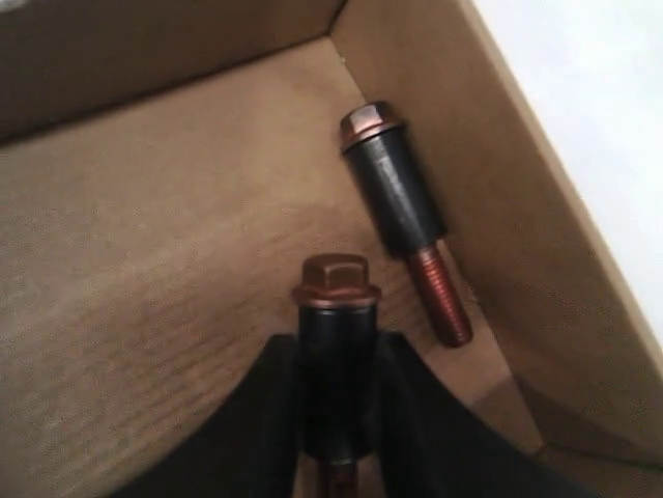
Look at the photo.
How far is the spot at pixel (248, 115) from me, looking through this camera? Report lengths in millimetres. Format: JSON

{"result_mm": 150}

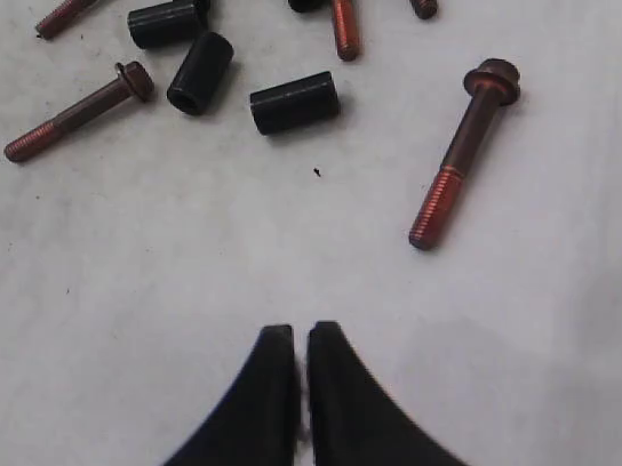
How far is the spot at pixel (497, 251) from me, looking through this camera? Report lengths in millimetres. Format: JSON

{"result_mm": 182}

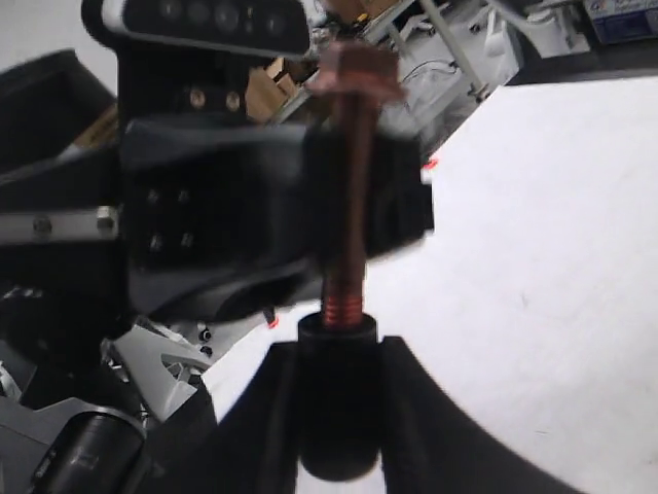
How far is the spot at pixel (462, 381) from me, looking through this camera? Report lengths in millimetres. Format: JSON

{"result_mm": 412}

